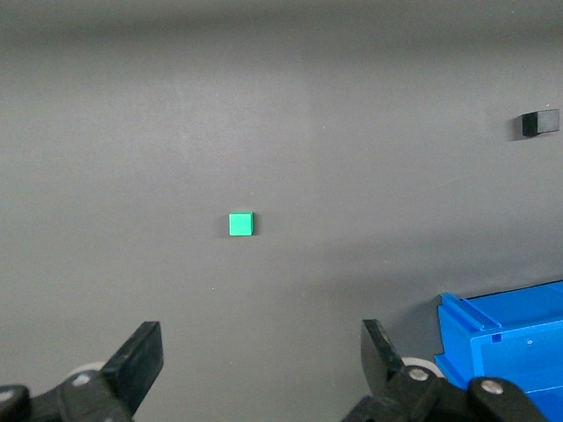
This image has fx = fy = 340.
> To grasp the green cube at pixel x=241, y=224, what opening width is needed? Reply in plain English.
The green cube at pixel x=241, y=224 is roughly 0.041 metres across.
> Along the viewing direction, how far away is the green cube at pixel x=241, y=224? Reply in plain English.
Along the camera's viewing axis, the green cube at pixel x=241, y=224 is 0.571 metres out.
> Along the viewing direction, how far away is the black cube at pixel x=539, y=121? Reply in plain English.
The black cube at pixel x=539, y=121 lies at roughly 0.556 metres from the camera.
